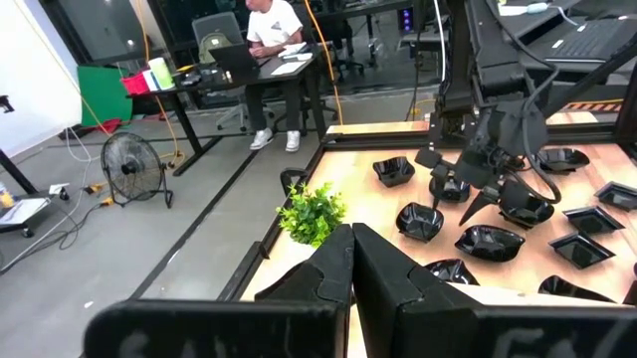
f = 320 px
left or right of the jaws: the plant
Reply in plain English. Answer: Confirmed: left.
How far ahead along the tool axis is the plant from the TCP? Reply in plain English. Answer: 15.6 inches.
